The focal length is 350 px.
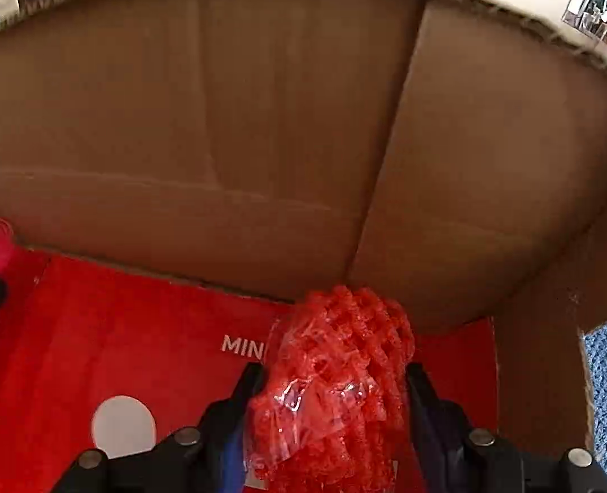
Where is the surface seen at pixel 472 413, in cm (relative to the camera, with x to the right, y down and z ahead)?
(6.9, 6.8, 11.8)

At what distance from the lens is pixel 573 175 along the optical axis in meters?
0.07

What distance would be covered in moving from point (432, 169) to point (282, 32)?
0.05 metres

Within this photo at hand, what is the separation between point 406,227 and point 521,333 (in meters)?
0.06

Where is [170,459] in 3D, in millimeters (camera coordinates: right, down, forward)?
(-32, 47, 64)

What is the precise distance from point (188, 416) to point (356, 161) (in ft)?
0.39

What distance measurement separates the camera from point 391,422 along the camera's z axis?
0.295ft

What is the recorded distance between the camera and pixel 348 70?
6.7 cm

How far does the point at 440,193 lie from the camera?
0.09 m

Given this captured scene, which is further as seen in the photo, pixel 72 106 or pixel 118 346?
pixel 118 346

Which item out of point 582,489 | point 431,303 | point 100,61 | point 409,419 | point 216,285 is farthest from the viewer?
point 216,285

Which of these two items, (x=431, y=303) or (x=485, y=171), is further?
(x=431, y=303)

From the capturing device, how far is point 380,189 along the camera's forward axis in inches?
3.62

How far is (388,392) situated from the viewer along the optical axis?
0.313 ft

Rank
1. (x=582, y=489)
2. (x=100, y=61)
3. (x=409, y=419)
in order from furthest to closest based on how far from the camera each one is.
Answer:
(x=409, y=419) → (x=100, y=61) → (x=582, y=489)

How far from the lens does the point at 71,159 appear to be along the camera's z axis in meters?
0.10

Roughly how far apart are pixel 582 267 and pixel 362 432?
8.4 cm

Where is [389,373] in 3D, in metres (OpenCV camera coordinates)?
(0.026, 0.039, 0.099)

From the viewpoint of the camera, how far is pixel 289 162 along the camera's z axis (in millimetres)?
92

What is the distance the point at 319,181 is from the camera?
0.10 metres

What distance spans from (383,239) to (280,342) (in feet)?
0.16

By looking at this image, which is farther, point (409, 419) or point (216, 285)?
point (216, 285)

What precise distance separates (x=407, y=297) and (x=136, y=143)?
0.11m
